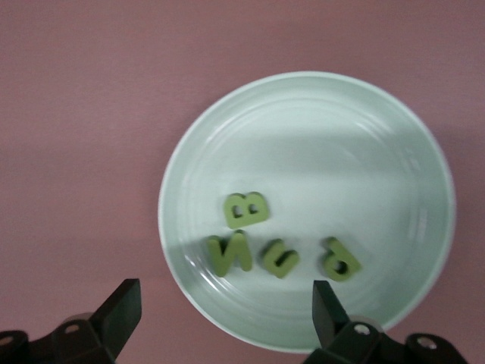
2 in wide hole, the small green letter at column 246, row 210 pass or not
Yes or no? yes
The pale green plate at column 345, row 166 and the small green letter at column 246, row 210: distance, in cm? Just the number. 8.0
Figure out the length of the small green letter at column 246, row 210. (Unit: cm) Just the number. 3.2
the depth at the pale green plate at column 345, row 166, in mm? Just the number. 216
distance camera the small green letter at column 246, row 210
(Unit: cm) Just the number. 21.8
